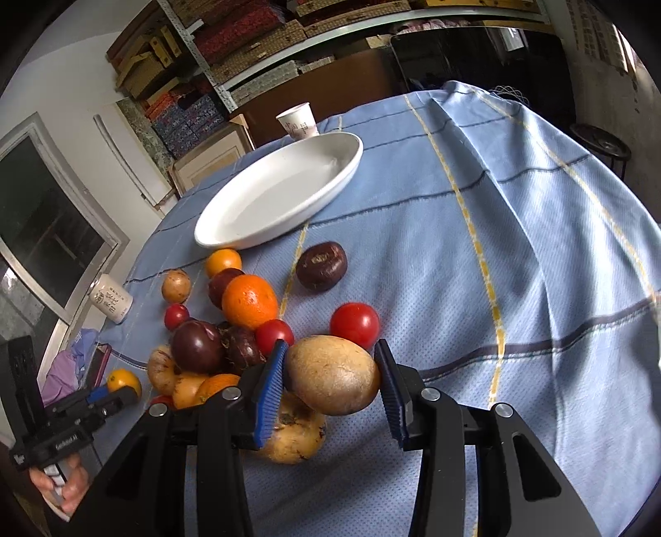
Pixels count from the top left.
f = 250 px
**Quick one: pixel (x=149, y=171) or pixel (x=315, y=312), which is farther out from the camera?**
pixel (x=149, y=171)

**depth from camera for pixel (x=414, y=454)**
approximately 9.7 centimetres

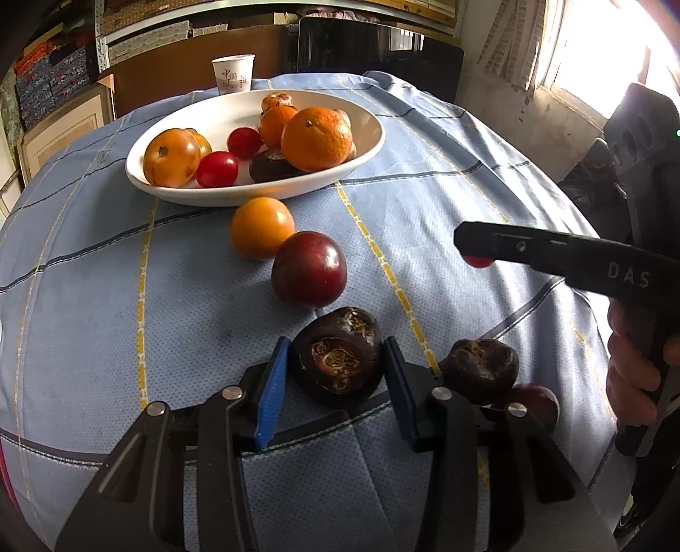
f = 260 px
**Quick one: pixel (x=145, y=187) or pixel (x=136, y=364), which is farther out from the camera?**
pixel (x=145, y=187)

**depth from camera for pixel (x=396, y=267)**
approximately 16.8 centimetres

